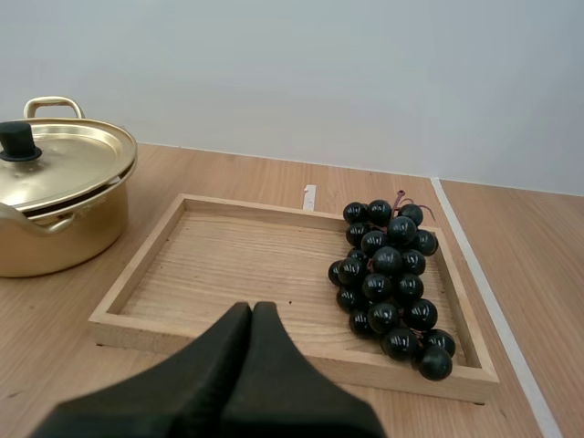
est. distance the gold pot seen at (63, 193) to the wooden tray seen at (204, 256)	4.5 inches
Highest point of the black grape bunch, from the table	2.7 inches
